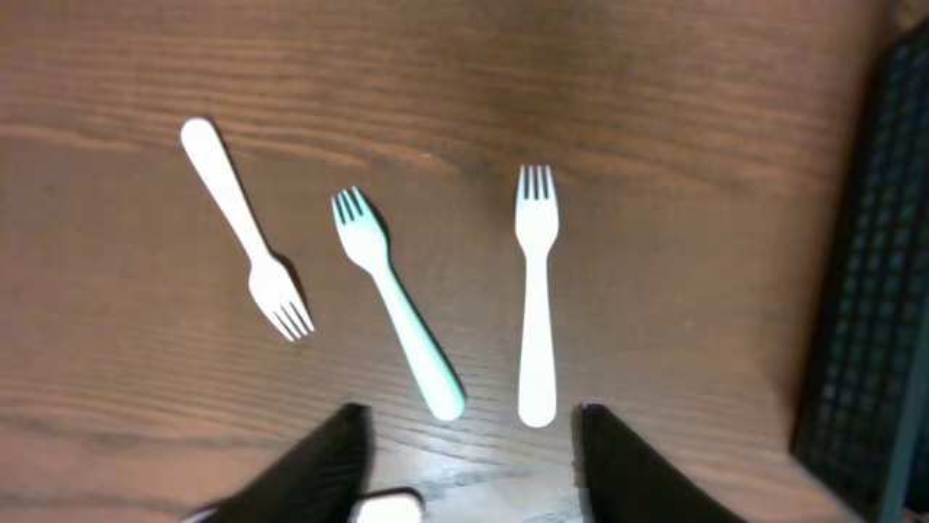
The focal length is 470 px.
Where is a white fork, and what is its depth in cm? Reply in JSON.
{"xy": [537, 202], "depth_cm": 28.7}
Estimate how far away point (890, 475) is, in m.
0.200
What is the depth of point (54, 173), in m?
0.317
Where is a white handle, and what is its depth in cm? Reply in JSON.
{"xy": [201, 140], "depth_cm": 30.8}
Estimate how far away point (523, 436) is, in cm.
29.2
